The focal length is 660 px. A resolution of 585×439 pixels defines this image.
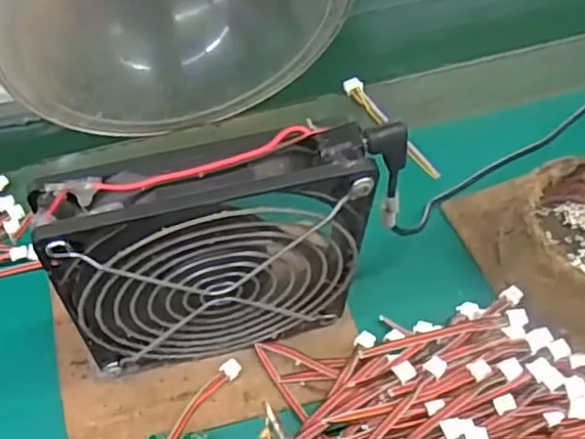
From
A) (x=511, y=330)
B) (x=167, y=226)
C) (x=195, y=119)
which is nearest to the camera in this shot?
(x=167, y=226)

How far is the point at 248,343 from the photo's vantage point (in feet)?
1.015

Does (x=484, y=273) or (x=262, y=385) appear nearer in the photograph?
(x=262, y=385)

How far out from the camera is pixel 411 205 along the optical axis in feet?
1.234

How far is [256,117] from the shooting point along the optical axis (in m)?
0.407

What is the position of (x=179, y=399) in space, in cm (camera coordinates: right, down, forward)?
(-5.3, 8.4, 29.7)

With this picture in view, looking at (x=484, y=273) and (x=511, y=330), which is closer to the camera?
(x=511, y=330)

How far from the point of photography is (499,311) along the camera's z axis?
316mm

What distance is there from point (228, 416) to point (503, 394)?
0.119m

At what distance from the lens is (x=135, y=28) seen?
349 millimetres

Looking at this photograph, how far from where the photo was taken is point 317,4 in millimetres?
343

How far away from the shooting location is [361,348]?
30.3 cm

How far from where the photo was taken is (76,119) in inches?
14.06

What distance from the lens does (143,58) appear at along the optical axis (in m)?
0.360

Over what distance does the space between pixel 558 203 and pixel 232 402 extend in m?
0.207

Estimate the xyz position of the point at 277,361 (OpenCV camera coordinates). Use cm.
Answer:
(-0.7, 6.8, 31.0)

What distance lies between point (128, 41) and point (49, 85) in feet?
0.159

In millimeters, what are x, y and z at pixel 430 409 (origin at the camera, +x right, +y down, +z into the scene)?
(59, 81, 281)

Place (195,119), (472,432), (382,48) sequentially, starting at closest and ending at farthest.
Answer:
(472,432), (195,119), (382,48)

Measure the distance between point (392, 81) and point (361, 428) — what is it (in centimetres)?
23.8

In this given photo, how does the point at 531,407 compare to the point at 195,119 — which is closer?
the point at 531,407

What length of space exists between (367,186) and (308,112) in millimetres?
187

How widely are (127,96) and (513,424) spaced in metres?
0.258
